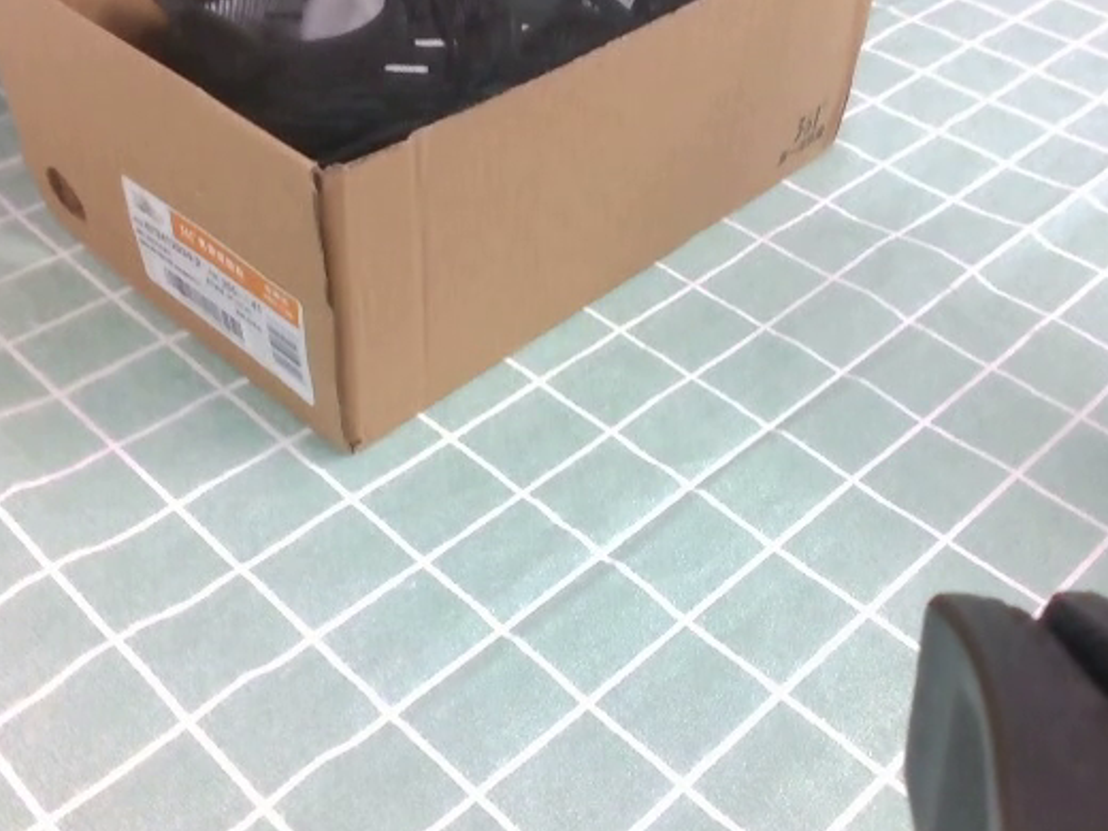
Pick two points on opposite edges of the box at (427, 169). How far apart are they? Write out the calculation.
Real span ≈ 32.5 cm
Endpoints: (33, 169), (795, 169)
Apparent span = 795 − 33 = 762 px
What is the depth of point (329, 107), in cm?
49.7
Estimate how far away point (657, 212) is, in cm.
51.4
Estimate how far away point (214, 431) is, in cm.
46.3
